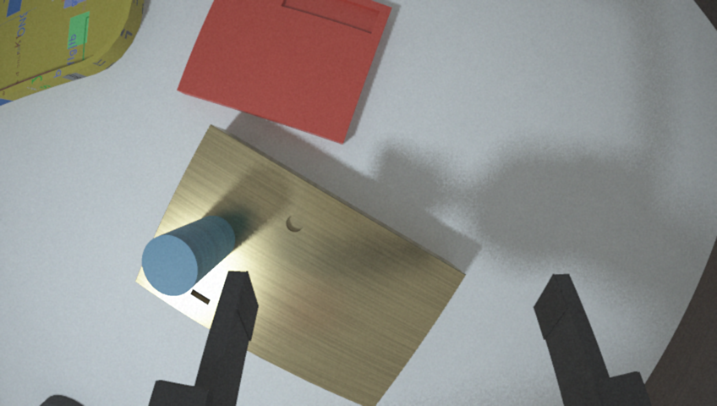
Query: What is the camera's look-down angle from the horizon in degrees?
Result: 83
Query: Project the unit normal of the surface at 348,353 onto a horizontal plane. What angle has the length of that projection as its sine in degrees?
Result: 0
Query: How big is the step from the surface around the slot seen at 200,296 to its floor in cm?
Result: 0.6
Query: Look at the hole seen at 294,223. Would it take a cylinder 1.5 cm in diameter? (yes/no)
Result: No
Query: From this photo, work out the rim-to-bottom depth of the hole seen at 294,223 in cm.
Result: 0.4
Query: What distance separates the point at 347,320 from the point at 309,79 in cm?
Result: 14.5
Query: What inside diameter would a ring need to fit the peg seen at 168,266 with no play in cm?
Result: 2.6
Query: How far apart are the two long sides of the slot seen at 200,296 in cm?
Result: 0.5
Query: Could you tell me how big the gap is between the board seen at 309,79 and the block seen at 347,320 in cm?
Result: 1.4
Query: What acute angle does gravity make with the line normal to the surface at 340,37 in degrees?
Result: 0
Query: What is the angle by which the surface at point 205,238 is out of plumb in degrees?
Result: 0
